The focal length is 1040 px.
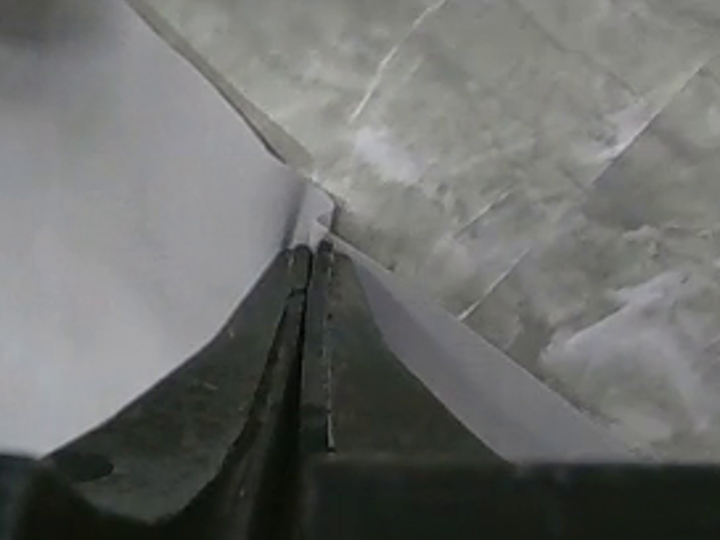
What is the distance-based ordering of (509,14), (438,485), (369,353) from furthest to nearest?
(509,14), (369,353), (438,485)

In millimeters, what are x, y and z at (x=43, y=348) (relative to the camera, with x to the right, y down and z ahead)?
(-47, 11, 156)

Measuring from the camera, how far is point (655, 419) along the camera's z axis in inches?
6.10

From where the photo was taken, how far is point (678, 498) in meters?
0.034

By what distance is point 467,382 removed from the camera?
15.6 centimetres

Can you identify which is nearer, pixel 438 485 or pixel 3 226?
pixel 438 485

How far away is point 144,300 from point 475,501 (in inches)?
4.89

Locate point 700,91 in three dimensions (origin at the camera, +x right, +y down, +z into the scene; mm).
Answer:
(48, -25, 145)

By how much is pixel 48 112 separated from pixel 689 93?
92 millimetres

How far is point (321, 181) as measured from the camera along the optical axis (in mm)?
151

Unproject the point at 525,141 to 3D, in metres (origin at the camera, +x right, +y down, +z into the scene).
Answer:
(0.024, -0.019, 0.148)

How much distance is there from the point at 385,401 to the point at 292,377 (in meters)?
0.011

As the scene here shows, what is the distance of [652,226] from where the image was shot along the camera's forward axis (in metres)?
0.150

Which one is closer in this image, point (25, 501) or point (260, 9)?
point (25, 501)

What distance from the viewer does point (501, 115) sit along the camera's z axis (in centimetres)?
14.7

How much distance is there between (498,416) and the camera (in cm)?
15.7

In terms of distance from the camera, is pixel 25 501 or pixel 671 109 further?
pixel 671 109

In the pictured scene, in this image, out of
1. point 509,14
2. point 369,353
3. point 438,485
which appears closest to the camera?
point 438,485

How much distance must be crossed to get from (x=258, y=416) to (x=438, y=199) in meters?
0.067

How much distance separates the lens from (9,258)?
154 millimetres

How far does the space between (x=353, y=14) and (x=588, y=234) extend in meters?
0.046

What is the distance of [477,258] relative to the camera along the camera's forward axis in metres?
0.152
